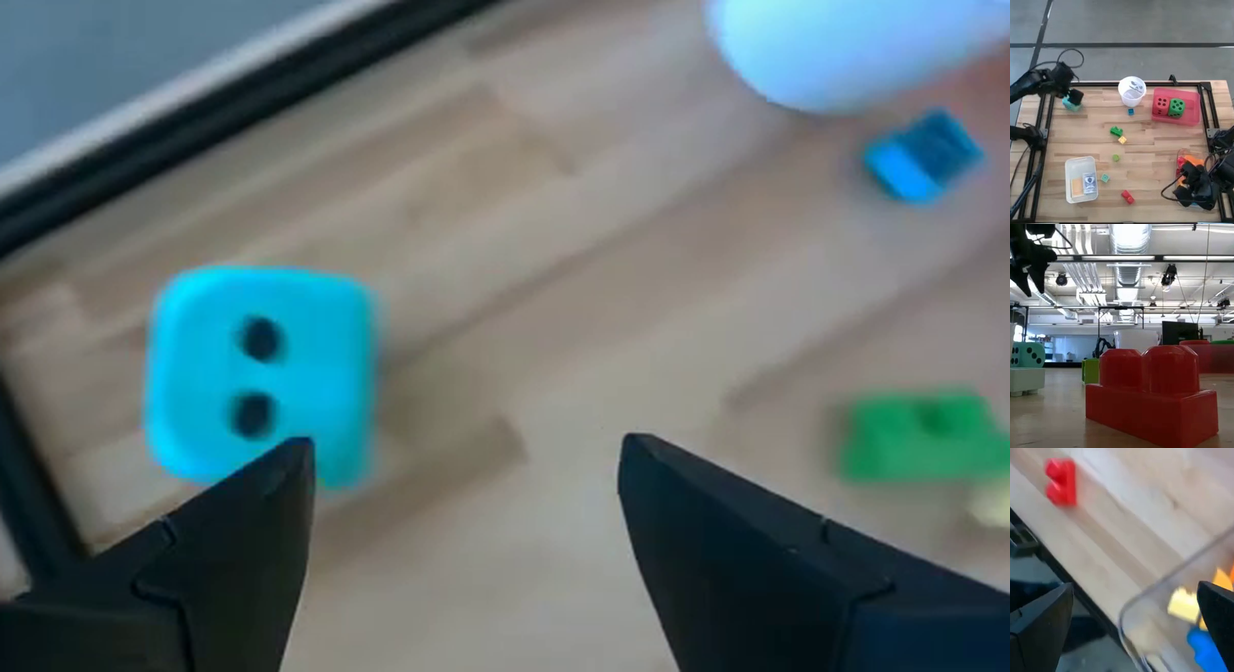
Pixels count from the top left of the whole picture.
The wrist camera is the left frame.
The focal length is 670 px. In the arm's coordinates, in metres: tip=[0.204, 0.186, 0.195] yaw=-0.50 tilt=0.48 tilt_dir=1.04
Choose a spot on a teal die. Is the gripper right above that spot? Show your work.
Teal die: pixel (255, 370)
Where the gripper would land: (430, 440)
Error right in the image: about -0.066 m
Error up in the image: about 0.027 m
Image right, in the arm's axes = (cos(yaw), sin(yaw)) = (cos(-0.50), sin(-0.50)) = (0.878, -0.479)
Image up, in the arm's axes = (-sin(yaw), cos(yaw)) = (0.479, 0.878)
Move = error right * image right + error up * image up = -0.066 * (0.878, -0.479) + 0.027 * (0.479, 0.878) = (-0.045, 0.055) m
Goal = tip + move = (0.204, 0.186) + (-0.045, 0.055) = (0.159, 0.241) m
Distance to move = sqrt((-0.045)^2 + 0.055^2) = 0.071 m
Lined up (within 0.02 m)? 0.071 >= 0.02, so no
